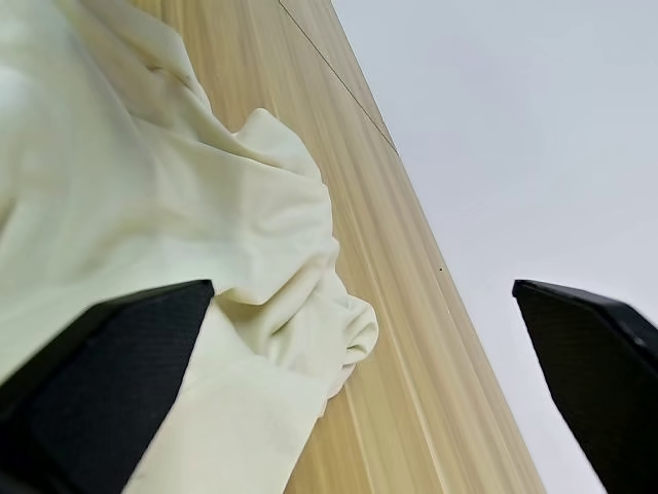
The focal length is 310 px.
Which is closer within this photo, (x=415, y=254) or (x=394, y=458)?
(x=394, y=458)

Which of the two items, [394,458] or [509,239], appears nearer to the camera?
[394,458]

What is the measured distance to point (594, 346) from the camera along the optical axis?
64mm

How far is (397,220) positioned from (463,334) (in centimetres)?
23.3

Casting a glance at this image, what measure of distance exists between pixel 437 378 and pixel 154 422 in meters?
0.379

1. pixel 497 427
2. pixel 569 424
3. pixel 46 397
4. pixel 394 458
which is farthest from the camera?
pixel 497 427

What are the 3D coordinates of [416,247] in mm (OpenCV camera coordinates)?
(149, -32, 558)

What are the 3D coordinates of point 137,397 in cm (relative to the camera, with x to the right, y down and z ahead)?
(-4.3, 2.9, 6.8)

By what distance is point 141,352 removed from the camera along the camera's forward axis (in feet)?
0.228

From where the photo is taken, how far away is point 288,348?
7.28 inches

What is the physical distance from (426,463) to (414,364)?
3.95 inches

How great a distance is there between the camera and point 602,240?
535mm

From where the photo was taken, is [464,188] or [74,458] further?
[464,188]

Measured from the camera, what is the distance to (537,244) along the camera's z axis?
587 mm

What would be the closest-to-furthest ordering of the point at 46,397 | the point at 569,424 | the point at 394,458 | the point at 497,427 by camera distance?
the point at 46,397, the point at 569,424, the point at 394,458, the point at 497,427

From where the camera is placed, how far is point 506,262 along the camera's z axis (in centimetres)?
60.9

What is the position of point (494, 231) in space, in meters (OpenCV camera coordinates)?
(0.320, -0.068, 0.623)

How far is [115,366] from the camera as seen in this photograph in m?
0.063

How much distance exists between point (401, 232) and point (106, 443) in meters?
0.504

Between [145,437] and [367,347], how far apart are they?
0.679ft

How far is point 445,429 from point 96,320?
1.258ft

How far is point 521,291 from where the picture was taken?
0.308ft

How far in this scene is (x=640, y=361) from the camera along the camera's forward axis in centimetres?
5.6
